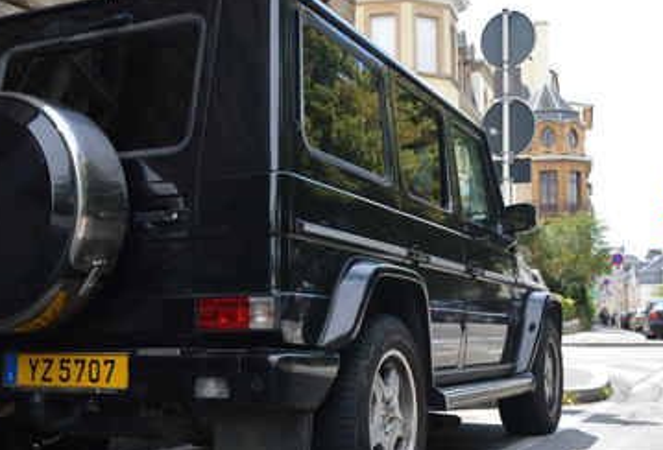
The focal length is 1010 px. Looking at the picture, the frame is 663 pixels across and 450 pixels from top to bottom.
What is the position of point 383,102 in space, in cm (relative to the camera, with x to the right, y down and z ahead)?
(27, -65, 533)

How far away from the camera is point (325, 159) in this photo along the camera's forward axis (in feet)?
14.9

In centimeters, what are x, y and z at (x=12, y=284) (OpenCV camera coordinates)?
(-131, 25, 419)

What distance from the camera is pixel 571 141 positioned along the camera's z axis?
254 ft

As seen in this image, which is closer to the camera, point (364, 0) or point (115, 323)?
point (115, 323)

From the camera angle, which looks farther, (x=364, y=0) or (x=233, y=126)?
(x=364, y=0)

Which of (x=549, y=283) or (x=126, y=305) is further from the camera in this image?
(x=549, y=283)

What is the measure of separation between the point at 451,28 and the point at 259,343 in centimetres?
4063

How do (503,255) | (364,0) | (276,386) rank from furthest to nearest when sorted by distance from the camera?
(364,0) → (503,255) → (276,386)

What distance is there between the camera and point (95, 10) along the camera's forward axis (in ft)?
15.6

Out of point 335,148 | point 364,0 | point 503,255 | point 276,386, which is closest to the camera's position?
point 276,386

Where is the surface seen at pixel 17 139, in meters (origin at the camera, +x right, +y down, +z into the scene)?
(-1.31, -0.36, 4.24)

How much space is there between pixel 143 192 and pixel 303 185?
0.71 metres

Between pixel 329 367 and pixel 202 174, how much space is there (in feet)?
3.18

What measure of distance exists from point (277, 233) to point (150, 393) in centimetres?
84

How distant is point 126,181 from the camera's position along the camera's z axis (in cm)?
442

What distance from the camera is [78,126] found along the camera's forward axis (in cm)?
430

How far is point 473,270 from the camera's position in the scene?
251 inches

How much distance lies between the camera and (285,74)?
14.2 ft

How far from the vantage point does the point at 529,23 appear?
39.0 ft

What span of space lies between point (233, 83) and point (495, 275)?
10.1ft

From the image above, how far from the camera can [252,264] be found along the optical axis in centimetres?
408

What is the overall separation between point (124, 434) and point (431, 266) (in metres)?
1.99
